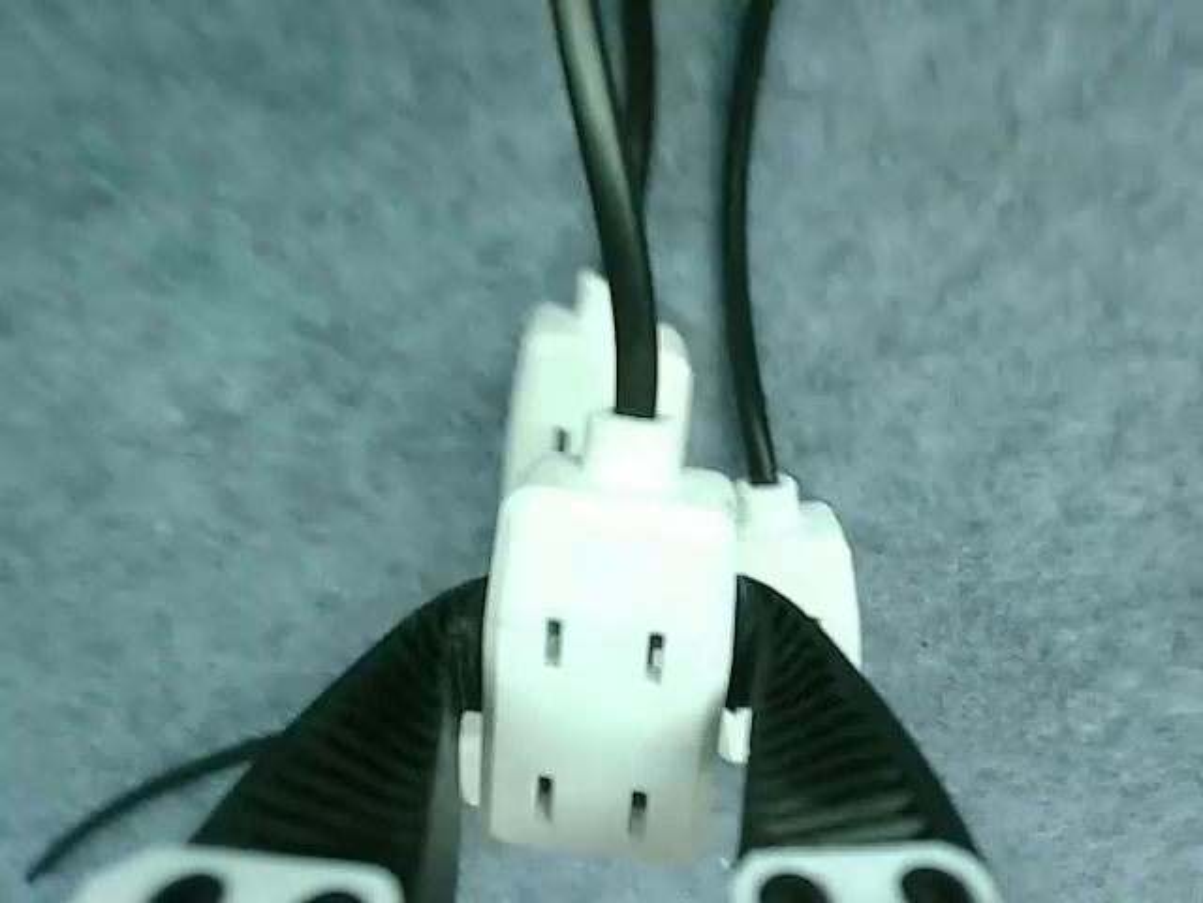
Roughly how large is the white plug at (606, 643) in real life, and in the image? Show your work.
True span ≈ 5.6 cm
Edges: (588, 852), (627, 418)
Span in the image = √((627 - 588)² + (852 - 418)²) = 436 px
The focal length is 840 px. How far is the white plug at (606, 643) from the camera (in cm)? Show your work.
Depth = focal length × true span / span in the image = 840 × 5.6 / 436 = 10.8 cm
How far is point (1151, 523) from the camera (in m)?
0.168
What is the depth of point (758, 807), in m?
0.084
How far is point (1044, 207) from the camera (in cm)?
14.0
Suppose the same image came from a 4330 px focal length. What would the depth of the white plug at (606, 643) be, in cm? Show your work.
Depth = focal length × true span / span in the image = 4330 × 5.6 / 436 = 55.6 cm
